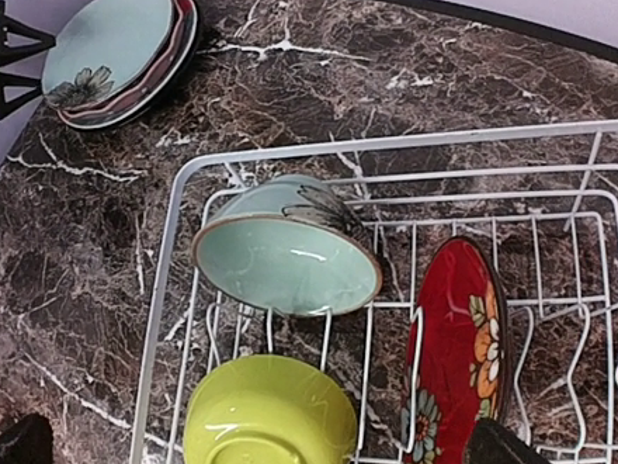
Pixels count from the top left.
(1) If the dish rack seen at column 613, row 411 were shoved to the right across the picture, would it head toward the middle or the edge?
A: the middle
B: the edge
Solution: B
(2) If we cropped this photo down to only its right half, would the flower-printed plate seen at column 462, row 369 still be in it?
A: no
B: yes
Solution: B
